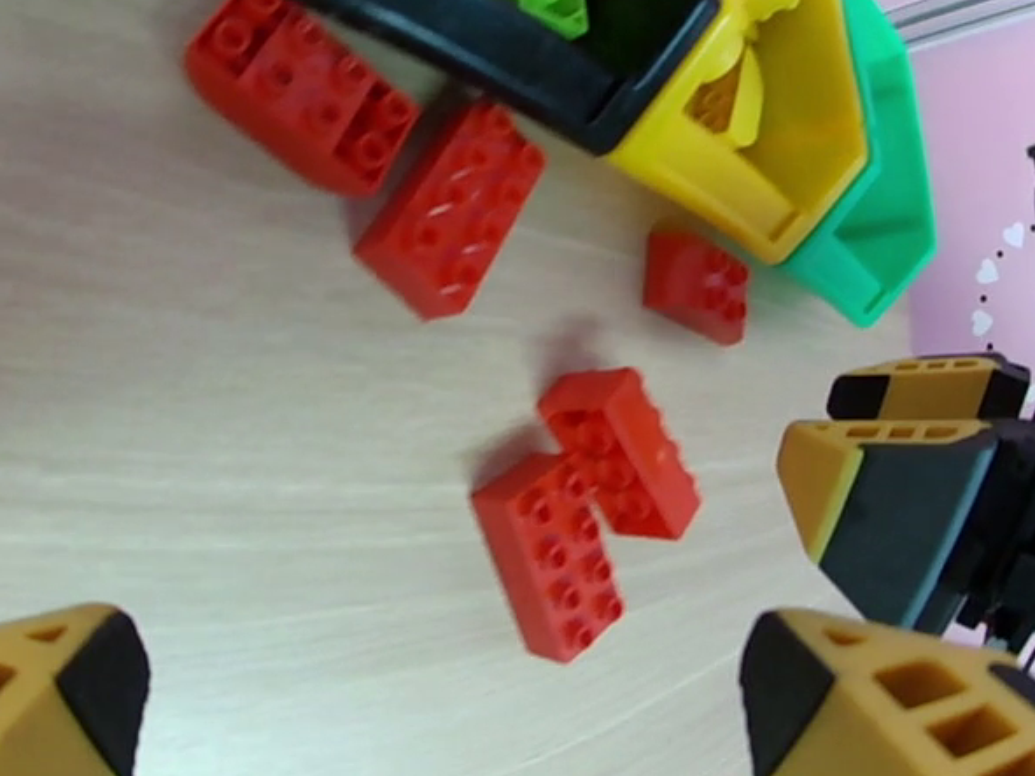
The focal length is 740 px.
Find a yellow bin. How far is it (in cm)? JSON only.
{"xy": [774, 51], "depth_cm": 31.7}
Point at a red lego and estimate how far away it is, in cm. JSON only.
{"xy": [268, 69], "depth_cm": 17.6}
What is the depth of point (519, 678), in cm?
22.5
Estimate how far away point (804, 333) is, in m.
0.38
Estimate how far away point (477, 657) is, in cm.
21.6
